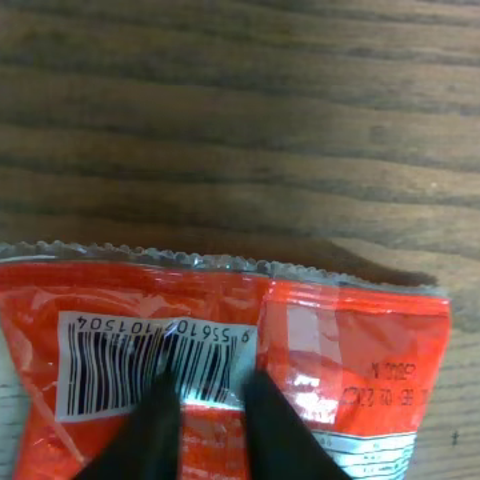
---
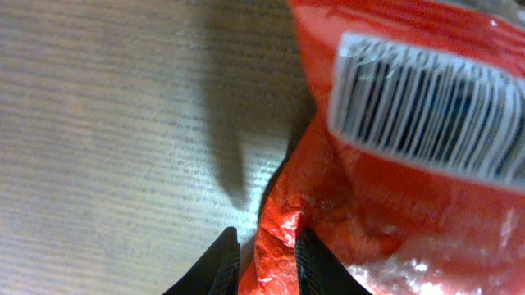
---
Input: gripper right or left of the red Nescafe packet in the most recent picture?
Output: left
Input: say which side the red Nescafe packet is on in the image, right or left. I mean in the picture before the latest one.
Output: left
